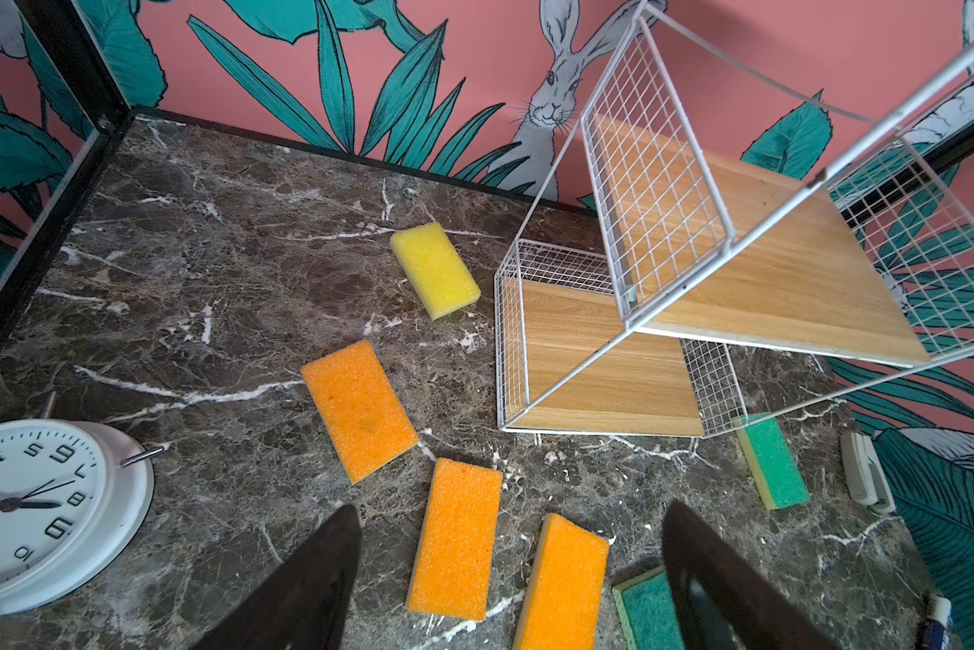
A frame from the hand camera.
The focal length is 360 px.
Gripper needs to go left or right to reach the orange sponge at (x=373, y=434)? left
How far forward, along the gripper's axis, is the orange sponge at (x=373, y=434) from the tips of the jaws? Close to 0.203 meters.
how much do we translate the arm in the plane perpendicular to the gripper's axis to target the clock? Correction is 0.276 meters to the left and 0.134 meters down.
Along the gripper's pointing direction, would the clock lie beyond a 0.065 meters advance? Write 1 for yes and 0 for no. 1
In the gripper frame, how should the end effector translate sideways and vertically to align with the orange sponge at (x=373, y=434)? To line the gripper up with the orange sponge at (x=373, y=434) in its own frame, it should move 0.132 meters to the left and 0.167 meters down.
